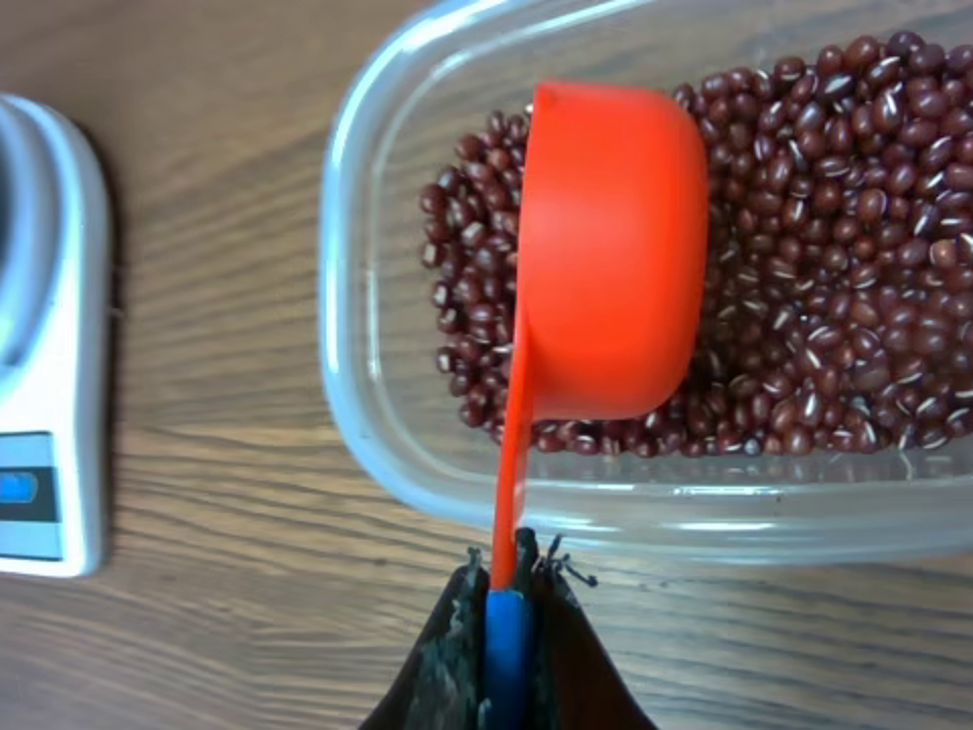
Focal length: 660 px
> wrist view, how much up or down to line the jaws with the bowl at pixel (824, 507)?
up by 0.4 centimetres
> The bowl at pixel (824, 507): how far in front of the fingers, along the direction the hand points?
1.7 centimetres
> Do we move right or left to line up with the bowl at pixel (824, 507)?
right
